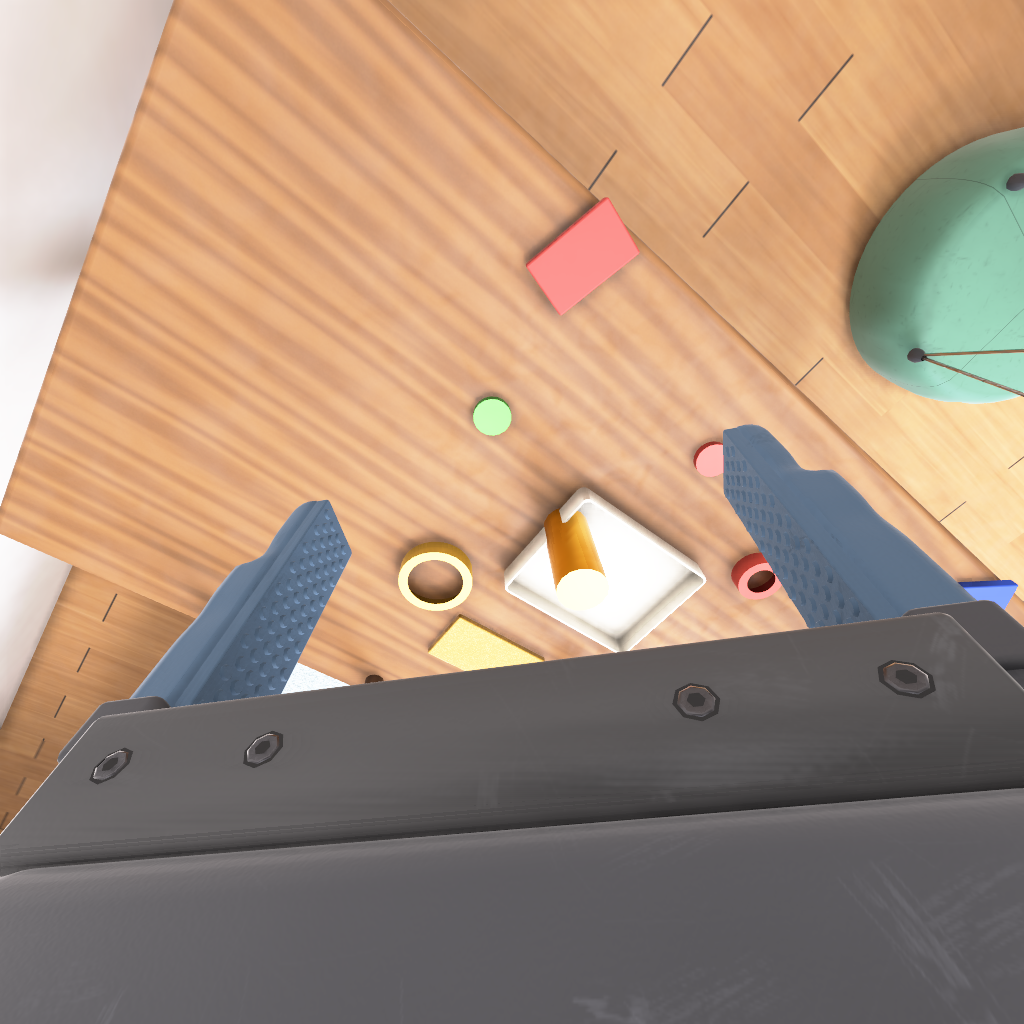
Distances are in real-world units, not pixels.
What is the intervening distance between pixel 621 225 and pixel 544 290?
76 mm

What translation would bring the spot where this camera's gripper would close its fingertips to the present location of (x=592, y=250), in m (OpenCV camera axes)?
(0.062, -0.206, 0.276)

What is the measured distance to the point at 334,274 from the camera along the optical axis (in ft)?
1.437

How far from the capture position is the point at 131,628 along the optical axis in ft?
5.335

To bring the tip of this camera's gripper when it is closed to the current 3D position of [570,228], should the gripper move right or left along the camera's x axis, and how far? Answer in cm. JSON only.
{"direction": "right", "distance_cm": 4.3}

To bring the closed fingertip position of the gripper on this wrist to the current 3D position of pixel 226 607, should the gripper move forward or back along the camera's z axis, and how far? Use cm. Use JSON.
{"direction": "back", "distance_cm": 3.8}

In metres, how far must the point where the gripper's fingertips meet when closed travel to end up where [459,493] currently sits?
0.399

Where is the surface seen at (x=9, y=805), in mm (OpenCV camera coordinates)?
(-1915, 1118, 2025)

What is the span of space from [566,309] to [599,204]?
8.0cm

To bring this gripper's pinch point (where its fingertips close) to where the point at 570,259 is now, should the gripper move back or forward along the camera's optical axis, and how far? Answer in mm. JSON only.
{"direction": "forward", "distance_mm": 278}

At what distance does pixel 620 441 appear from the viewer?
20.76 inches

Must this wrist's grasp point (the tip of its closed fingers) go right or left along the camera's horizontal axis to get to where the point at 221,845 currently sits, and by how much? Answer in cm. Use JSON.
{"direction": "left", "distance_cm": 3.3}

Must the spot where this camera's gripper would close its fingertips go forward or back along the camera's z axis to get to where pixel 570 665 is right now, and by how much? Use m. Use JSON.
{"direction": "back", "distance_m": 0.088}

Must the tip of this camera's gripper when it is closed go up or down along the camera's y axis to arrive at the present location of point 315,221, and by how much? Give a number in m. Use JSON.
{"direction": "up", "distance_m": 0.224}

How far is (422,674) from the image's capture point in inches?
26.58

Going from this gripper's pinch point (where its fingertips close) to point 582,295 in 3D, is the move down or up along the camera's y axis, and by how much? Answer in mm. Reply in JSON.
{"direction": "up", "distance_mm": 177}

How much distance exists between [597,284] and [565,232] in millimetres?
48

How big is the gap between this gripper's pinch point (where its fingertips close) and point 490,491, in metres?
0.396

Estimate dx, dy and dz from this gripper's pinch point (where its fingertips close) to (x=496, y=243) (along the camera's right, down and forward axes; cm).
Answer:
(-1.6, -21.4, 28.0)

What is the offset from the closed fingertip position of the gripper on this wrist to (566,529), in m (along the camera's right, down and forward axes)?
(0.051, 0.022, 0.372)
